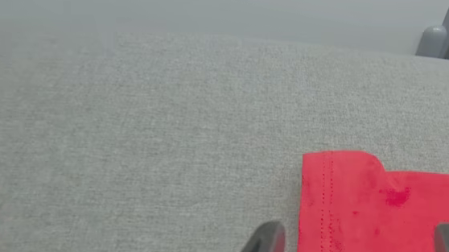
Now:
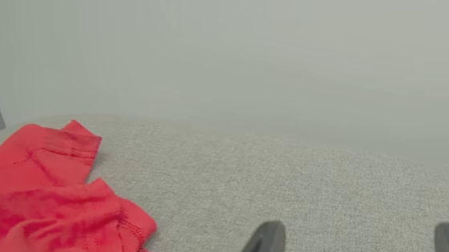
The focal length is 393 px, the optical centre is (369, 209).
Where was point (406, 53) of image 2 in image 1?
out of view
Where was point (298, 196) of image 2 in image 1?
[169, 143]
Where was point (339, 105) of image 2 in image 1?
out of view
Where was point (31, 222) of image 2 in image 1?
out of view
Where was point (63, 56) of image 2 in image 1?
out of view
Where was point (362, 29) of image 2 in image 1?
out of view
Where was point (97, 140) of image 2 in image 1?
out of view
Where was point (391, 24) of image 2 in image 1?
out of view
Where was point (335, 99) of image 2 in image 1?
out of view
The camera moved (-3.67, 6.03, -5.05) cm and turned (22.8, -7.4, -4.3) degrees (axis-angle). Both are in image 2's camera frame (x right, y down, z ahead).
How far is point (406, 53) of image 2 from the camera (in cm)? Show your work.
Match in image 1: out of view, so can't triangulate
Depth by eye ≈ 59.9 cm
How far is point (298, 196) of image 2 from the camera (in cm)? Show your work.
Match in image 1: (169, 143)
Lens distortion: small
Corrected for the turn = (169, 143) rotated by (-22.8, 7.4, 4.3) degrees = (228, 289)
Disparity in y = 289 − 196 = 93 px
Pixels from centre = 289 − 209 = 80 px
Depth = (focal length × move down − pixels from centre × move ahead) / disparity = (393 × 6.03 − 80 × (-5.05)) / 93 = (2369.79 − (-404)) / 93 = 2773.79 / 93 = 29.8 cm
